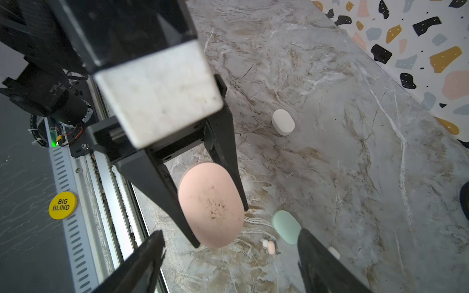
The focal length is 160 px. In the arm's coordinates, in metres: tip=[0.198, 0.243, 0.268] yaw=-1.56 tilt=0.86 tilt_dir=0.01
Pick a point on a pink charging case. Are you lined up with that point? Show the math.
Pink charging case: pixel (211, 203)
Spot straight below the gripper: (229, 235)
Error right in the picture: about -0.013 m
Error up in the picture: about 0.019 m
Picture right, in the arm's axes = (cos(yaw), sin(yaw)) = (cos(-1.56), sin(-1.56)) = (0.011, -1.000)
Picture up, in the arm's axes = (-sin(yaw), cos(yaw)) = (1.000, 0.011)
Move = error right * picture right + error up * picture up = -0.013 * (0.011, -1.000) + 0.019 * (1.000, 0.011) = (0.019, 0.013) m
Target = tip + move = (0.198, 0.243) + (0.019, 0.013) = (0.217, 0.256) m
Length of the move = sqrt(0.019^2 + 0.013^2) = 0.023 m
Lined up (within 0.02 m)? 0.023 >= 0.02, so no
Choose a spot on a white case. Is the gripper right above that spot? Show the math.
White case: pixel (282, 121)
Spot straight below the gripper: (229, 235)
Error right in the picture: about 0.123 m
Error up in the picture: about 0.202 m
Picture right, in the arm's axes = (cos(yaw), sin(yaw)) = (cos(-1.56), sin(-1.56)) = (0.011, -1.000)
Picture up, in the arm's axes = (-sin(yaw), cos(yaw)) = (1.000, 0.011)
Move = error right * picture right + error up * picture up = 0.123 * (0.011, -1.000) + 0.202 * (1.000, 0.011) = (0.203, -0.121) m
Target = tip + move = (0.198, 0.243) + (0.203, -0.121) = (0.401, 0.122) m
Length of the move = sqrt(0.203^2 + (-0.121)^2) = 0.236 m
Lined up (within 0.02 m)? 0.236 >= 0.02, so no
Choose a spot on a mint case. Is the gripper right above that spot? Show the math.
Mint case: pixel (286, 227)
Spot straight below the gripper: (229, 235)
Error right in the picture: about 0.105 m
Error up in the picture: about -0.005 m, after correcting for the viewing angle (in raw pixels, the point is above the landing spot)
Picture right, in the arm's axes = (cos(yaw), sin(yaw)) = (cos(-1.56), sin(-1.56)) = (0.011, -1.000)
Picture up, in the arm's axes = (-sin(yaw), cos(yaw)) = (1.000, 0.011)
Move = error right * picture right + error up * picture up = 0.105 * (0.011, -1.000) + (-0.005) * (1.000, 0.011) = (-0.004, -0.105) m
Target = tip + move = (0.198, 0.243) + (-0.004, -0.105) = (0.194, 0.138) m
Length of the move = sqrt((-0.004)^2 + (-0.105)^2) = 0.105 m
Lined up (within 0.02 m)? 0.105 >= 0.02, so no
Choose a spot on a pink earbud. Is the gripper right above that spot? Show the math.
Pink earbud: pixel (271, 247)
Spot straight below the gripper: (229, 235)
Error right in the picture: about 0.076 m
Error up in the picture: about -0.038 m
Picture right, in the arm's axes = (cos(yaw), sin(yaw)) = (cos(-1.56), sin(-1.56)) = (0.011, -1.000)
Picture up, in the arm's axes = (-sin(yaw), cos(yaw)) = (1.000, 0.011)
Move = error right * picture right + error up * picture up = 0.076 * (0.011, -1.000) + (-0.038) * (1.000, 0.011) = (-0.037, -0.076) m
Target = tip + move = (0.198, 0.243) + (-0.037, -0.076) = (0.161, 0.167) m
Length of the move = sqrt((-0.037)^2 + (-0.076)^2) = 0.085 m
Lined up (within 0.02 m)? 0.085 >= 0.02, so no
